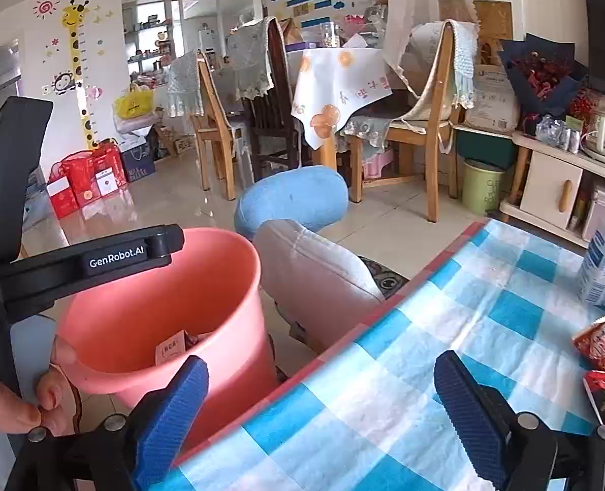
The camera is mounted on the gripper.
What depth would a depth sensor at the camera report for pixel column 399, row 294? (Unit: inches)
Maybe 11.9 inches.
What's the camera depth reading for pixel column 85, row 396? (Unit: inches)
I'd estimate 26.6 inches.
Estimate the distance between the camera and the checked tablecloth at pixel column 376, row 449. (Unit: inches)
Depth: 6.7 inches.
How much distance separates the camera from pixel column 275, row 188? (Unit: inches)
I'd estimate 22.9 inches.
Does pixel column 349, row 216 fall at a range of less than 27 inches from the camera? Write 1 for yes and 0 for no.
0
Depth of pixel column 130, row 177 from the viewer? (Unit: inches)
It's 102.3 inches away.
